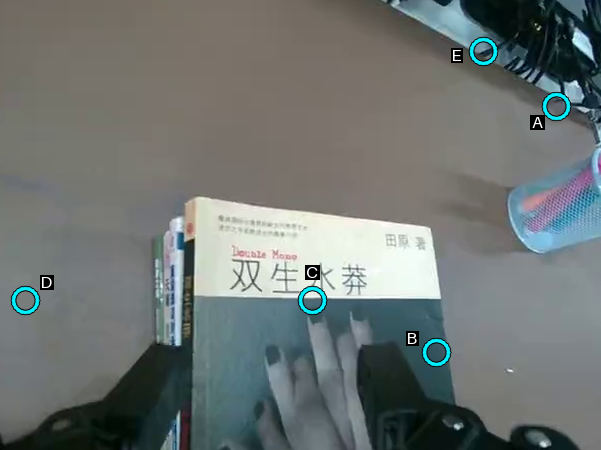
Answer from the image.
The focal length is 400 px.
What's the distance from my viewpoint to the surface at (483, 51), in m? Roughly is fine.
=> Its depth is about 0.54 meters.
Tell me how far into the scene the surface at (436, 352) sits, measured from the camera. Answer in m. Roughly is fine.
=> It's 0.25 meters away.
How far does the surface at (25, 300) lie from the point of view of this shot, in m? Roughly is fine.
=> That's 0.20 meters.
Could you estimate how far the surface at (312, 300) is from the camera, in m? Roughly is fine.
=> That's 0.22 meters.
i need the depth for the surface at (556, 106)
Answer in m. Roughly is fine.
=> It's 0.61 meters away.
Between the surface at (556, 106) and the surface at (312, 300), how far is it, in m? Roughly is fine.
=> Best guess: 0.60 meters.
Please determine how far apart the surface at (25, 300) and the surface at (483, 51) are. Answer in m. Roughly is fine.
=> Roughly 0.60 meters.
